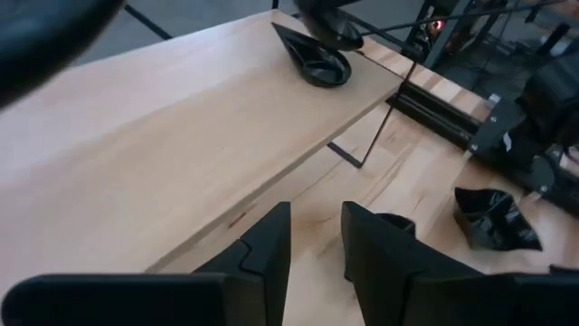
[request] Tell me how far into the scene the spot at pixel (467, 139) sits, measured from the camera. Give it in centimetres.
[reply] 49.2 cm
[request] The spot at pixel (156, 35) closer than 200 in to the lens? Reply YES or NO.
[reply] YES
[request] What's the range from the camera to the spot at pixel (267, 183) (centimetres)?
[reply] 21.1 cm
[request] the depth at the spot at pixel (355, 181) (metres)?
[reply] 0.421 m
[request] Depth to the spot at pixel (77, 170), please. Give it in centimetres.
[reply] 19.6 cm
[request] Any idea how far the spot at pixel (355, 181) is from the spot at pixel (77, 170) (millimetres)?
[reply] 327 mm
